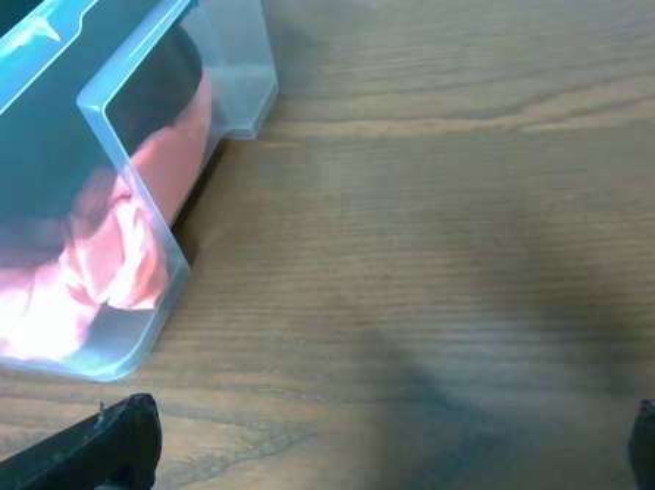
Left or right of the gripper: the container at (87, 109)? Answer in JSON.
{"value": "left"}
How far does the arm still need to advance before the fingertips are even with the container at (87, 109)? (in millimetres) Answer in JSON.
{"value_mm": 117}
